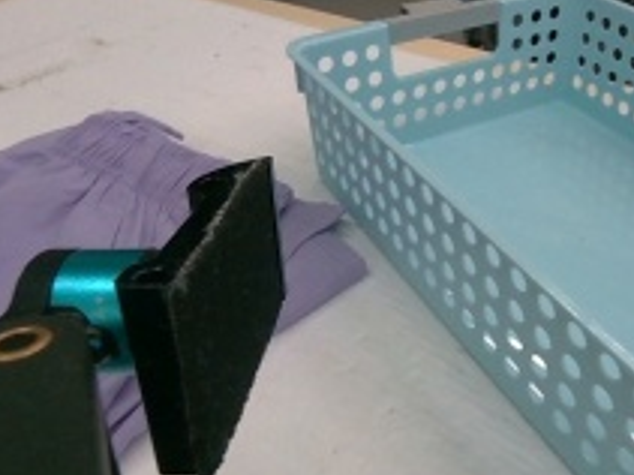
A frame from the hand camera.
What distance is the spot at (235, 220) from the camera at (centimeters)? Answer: 9.4
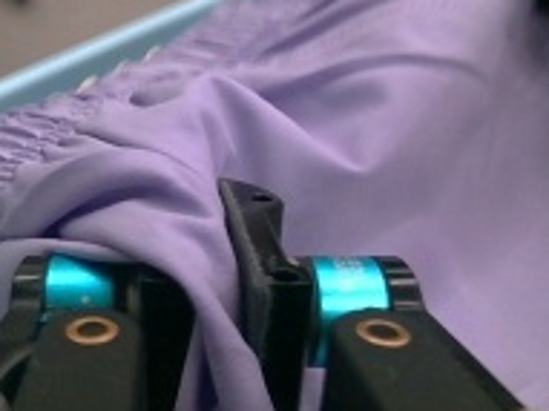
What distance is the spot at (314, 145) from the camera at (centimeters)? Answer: 14.2
